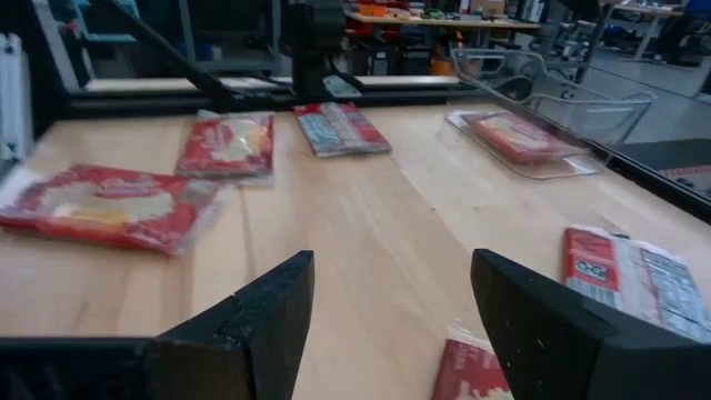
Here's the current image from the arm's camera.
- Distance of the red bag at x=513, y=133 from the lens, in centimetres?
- 50.7 cm.
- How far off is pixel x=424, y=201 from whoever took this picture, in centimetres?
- 38.9 cm.
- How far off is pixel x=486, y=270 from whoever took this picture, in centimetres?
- 9.5 cm.
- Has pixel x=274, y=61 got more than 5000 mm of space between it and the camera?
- No.
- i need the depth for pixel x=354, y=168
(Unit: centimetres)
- 43.4 cm.
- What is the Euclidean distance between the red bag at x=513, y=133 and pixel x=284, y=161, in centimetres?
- 32.0 cm.
